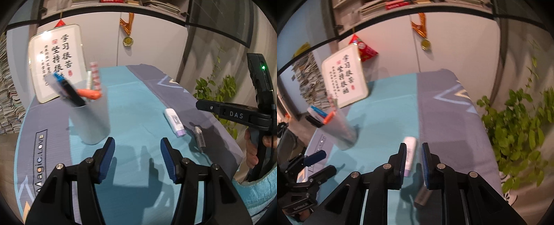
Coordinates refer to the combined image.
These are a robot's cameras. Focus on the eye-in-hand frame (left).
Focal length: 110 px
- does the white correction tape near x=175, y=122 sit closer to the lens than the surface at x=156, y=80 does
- yes
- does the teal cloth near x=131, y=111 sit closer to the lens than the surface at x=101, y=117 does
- no
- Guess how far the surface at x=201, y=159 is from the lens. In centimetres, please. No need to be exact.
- 18 cm
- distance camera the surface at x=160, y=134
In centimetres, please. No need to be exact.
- 22 cm
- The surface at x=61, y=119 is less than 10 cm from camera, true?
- no
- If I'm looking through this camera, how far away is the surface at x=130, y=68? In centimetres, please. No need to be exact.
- 47 cm
